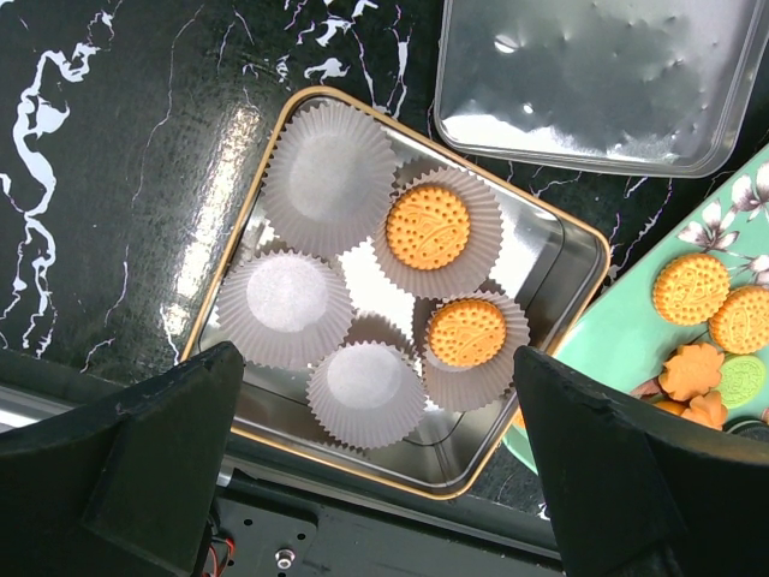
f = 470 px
- To slide the green cookie away from the centre of the photo, which side of it should I push, left or right? Answer in JSON.
- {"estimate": "left"}
- Poking the green cookie so it moves toward the image's vertical centre line: right or left side? Answer in JSON.
- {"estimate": "right"}
- Would taping a card over the left half of the image leave the tray @ (550, 267) mostly uncovered? Answer in JSON.
- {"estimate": "yes"}
